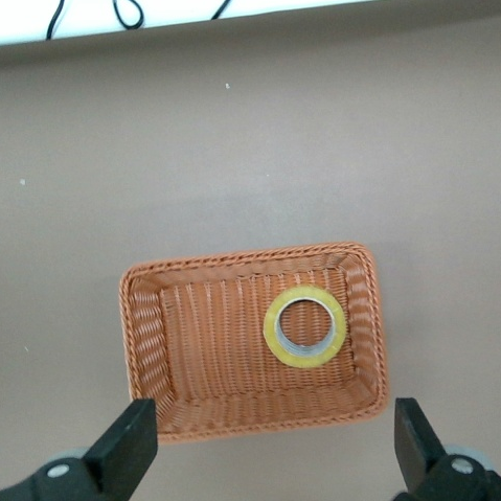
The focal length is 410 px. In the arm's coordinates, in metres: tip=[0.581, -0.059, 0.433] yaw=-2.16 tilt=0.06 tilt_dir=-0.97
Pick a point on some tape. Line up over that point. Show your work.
Tape: at (302, 357)
Going straight down, the gripper lands at: (289, 289)
Gap right in the image ≈ 0.016 m
Gap up in the image ≈ -0.092 m
Image right, in the arm's axes = (cos(yaw), sin(yaw)) = (cos(-2.16), sin(-2.16)) = (-0.556, -0.831)
Image up, in the arm's axes = (-sin(yaw), cos(yaw)) = (0.831, -0.556)
Move = gap right × image right + gap up × image up = 0.016 × (-0.556, -0.831) + (-0.092) × (0.831, -0.556) = (-0.085, 0.038) m
Goal = tip + move = (0.581, -0.059) + (-0.085, 0.038) = (0.496, -0.021) m
Distance to move = √((-0.085)² + 0.038²) = 0.093 m
Lined up already (within 0.02 m)? 0.093 ≥ 0.02, so no
